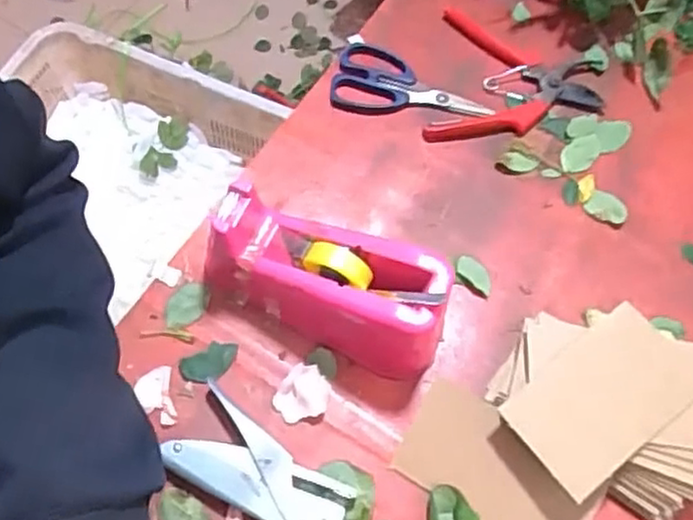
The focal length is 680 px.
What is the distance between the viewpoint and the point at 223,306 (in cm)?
58.2

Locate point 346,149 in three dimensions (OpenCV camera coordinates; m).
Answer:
(-0.001, -0.104, 0.625)

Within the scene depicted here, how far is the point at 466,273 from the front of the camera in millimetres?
621

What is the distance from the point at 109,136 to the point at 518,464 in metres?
1.037

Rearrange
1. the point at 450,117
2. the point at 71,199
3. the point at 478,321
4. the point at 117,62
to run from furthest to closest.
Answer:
the point at 117,62
the point at 450,117
the point at 478,321
the point at 71,199

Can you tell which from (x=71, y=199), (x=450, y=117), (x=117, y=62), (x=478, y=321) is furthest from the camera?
(x=117, y=62)

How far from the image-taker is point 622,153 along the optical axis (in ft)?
2.226

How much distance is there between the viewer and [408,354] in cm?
57.2

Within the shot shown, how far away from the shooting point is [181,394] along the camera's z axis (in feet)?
1.850

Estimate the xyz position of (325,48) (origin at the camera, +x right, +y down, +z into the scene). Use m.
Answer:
(-0.054, -0.536, 1.671)

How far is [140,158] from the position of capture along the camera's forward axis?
1.285 metres

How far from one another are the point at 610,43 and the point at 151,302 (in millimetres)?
541

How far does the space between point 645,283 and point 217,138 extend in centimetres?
91.3

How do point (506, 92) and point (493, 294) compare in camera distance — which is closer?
point (493, 294)

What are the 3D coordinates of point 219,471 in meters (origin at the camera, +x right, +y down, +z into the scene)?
(-0.097, 0.158, 0.522)

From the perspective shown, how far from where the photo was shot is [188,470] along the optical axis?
52.3cm

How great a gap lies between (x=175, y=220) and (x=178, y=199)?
44 mm

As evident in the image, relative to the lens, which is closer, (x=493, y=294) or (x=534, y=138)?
(x=493, y=294)

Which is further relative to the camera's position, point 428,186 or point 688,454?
point 428,186

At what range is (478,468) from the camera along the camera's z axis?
550 mm

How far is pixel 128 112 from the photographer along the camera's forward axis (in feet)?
4.302

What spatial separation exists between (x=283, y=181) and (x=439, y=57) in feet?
0.814

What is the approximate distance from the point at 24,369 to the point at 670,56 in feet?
2.160
